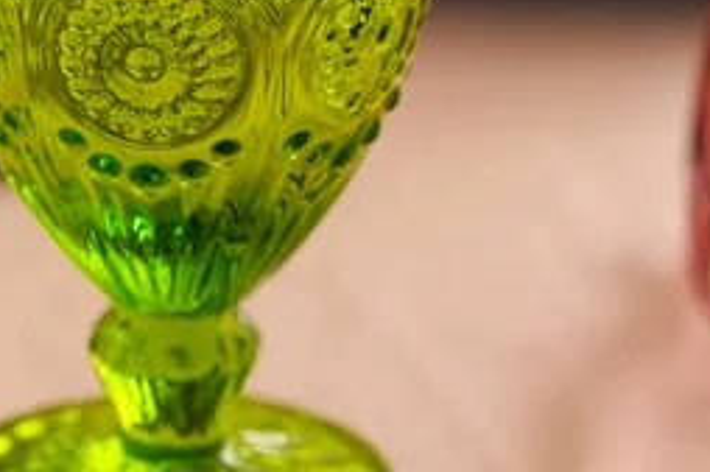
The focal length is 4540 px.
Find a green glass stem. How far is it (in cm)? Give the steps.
Pixel: (174, 378)
Opposite edges: (99, 372), (241, 384)
Size in pixels = sqrt((241 - 99)^2 + (384 - 372)^2) = 143 px
Physical size ≈ 2.4 cm
Depth = focal length * physical size / size in pixels = 4540 * 2.4 / 143 = 76.2 cm
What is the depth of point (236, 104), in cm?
71.5
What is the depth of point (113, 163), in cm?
72.0
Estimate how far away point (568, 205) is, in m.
0.872
